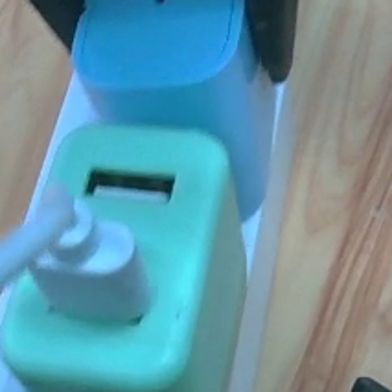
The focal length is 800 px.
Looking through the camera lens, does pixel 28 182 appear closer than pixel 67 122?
No

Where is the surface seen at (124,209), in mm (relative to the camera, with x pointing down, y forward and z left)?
(2, 108, 10)

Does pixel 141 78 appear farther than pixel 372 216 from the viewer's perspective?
No

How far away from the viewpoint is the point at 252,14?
0.13 metres

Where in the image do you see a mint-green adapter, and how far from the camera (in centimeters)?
(137,352), 9.6 centimeters

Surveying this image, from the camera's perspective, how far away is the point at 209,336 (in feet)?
0.35

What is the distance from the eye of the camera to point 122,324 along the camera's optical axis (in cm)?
9.8

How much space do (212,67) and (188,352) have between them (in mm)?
47

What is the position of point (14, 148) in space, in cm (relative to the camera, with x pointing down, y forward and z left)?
(-1.3, 21.5, 4.9)

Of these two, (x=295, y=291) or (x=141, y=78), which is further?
(x=295, y=291)

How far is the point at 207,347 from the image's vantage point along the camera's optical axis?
0.11 meters

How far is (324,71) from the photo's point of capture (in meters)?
0.21

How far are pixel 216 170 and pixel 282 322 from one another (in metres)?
0.08

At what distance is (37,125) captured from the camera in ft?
0.72

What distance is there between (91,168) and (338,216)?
0.303 feet

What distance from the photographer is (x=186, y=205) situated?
10.7cm

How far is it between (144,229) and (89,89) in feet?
0.10

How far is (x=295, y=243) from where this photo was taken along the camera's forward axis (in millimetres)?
188
